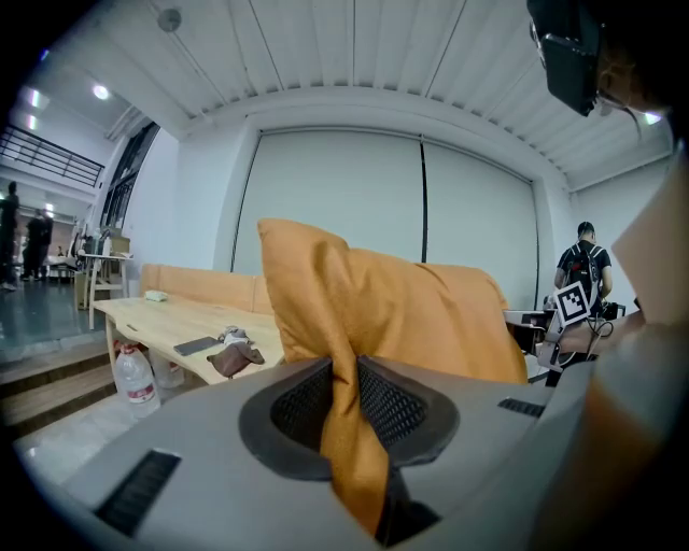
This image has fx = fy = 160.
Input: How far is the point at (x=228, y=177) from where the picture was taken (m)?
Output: 1.160
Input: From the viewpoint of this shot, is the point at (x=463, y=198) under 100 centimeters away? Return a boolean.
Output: false
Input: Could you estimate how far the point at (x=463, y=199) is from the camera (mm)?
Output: 1299
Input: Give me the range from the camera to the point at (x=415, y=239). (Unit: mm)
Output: 1318
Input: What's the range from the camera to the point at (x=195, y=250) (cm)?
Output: 116.2
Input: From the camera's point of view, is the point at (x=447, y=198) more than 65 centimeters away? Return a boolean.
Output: true
